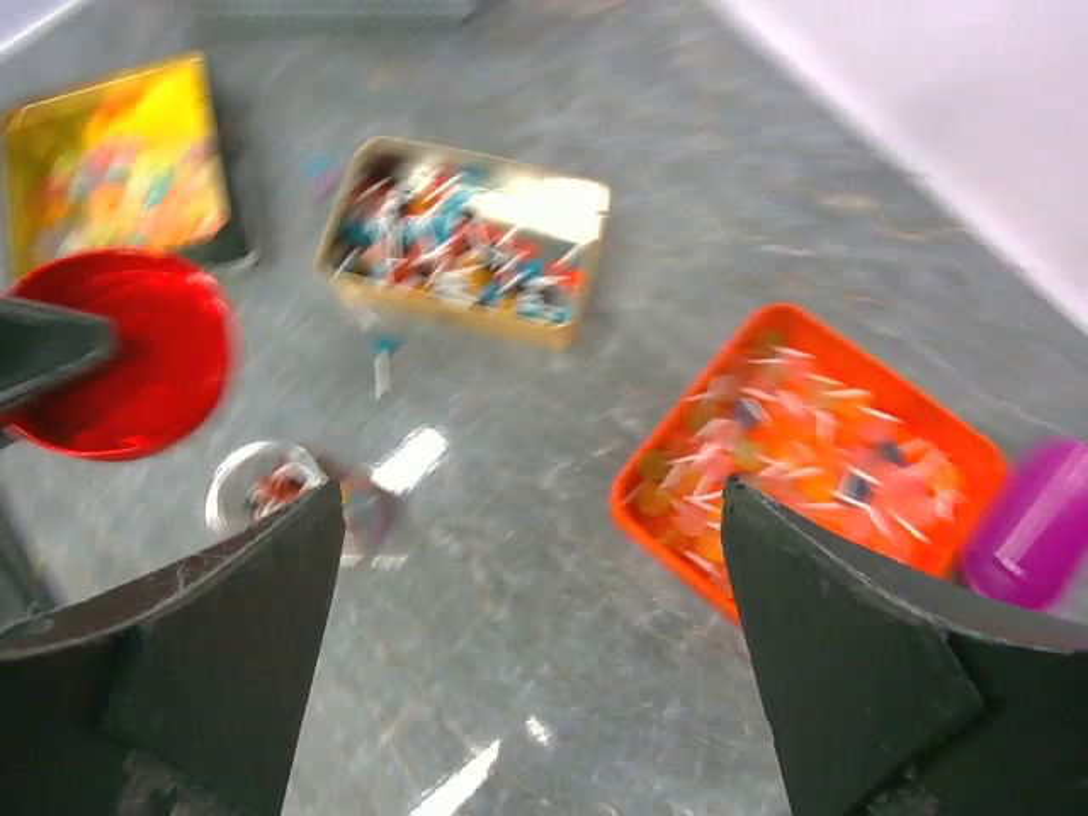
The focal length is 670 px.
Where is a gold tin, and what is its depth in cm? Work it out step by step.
Position in the image: (468, 238)
Opposite edges: (333, 212), (598, 267)
Apparent span = √((598 - 333)² + (267 - 212)²) = 271 px
True span ≈ 20.2 cm
Distance = focal length · true span / apparent span = 670 · 20.2 / 271 = 49.9 cm
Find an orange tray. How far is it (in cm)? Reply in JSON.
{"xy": [818, 459], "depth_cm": 45.9}
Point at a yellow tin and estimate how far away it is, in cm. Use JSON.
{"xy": [111, 162], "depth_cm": 55.4}
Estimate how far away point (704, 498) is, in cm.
45.9
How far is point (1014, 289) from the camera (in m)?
0.49
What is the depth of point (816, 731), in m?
0.10
